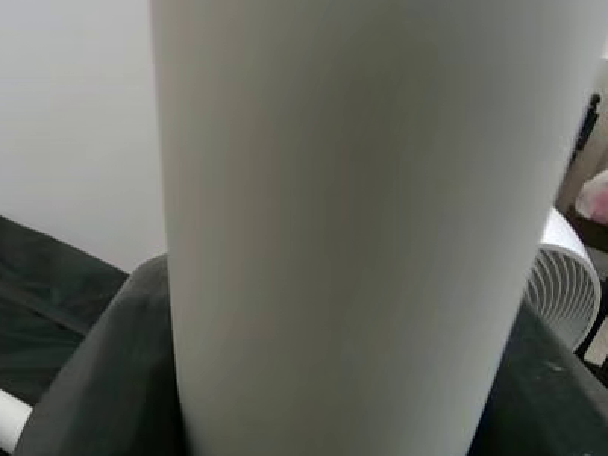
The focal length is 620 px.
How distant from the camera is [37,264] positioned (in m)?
0.647

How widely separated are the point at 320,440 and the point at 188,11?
4.1 centimetres

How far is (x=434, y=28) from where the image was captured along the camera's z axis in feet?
0.168

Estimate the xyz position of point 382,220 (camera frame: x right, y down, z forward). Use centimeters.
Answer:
(0.7, -0.1, 5.7)

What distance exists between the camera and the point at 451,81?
0.174 ft

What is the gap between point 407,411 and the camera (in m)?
0.057

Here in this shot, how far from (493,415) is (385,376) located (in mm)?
15

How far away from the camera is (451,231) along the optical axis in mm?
59

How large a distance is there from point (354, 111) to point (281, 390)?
2.5 centimetres

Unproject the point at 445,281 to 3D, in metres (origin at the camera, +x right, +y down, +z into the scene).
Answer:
(0.013, 0.005, 0.060)

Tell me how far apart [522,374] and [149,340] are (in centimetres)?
3.9

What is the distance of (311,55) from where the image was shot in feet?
0.171

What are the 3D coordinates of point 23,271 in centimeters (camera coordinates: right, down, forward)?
(-29.7, 4.7, 63.1)

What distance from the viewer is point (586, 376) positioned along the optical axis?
66 mm

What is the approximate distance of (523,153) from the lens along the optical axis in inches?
2.28

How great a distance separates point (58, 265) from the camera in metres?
0.666
